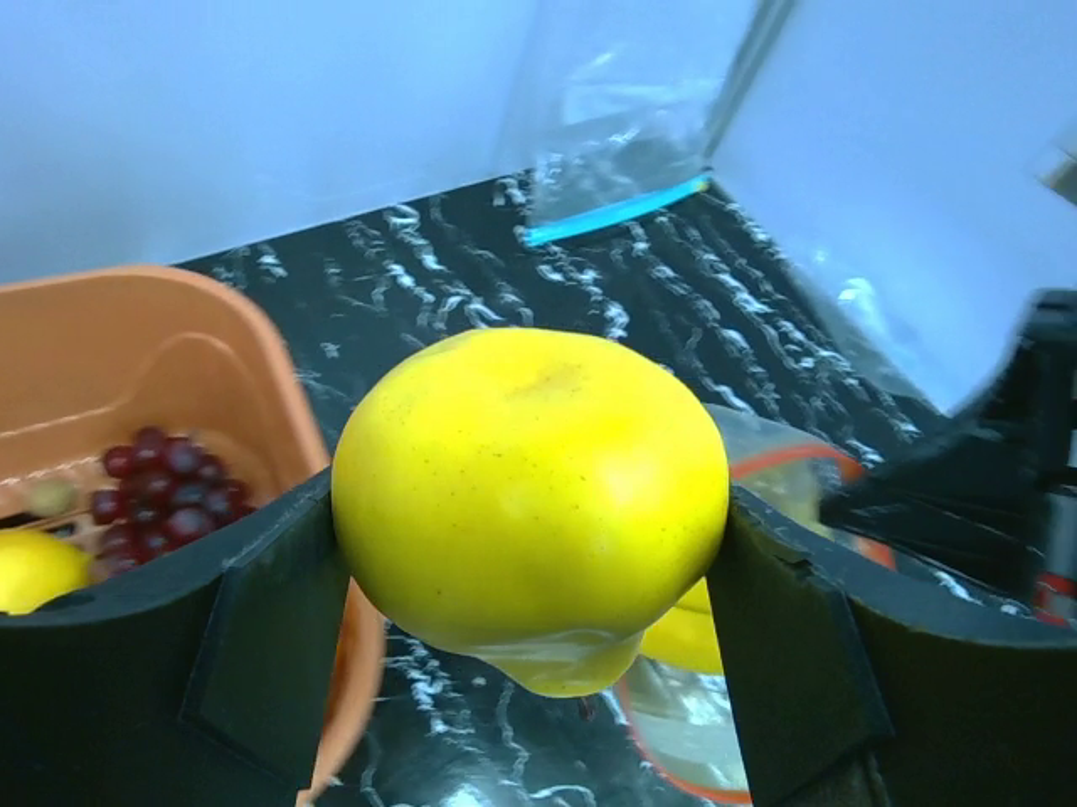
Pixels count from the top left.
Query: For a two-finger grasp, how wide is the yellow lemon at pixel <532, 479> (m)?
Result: approx. 0.07 m
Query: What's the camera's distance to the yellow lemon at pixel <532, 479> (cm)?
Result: approx. 10 cm
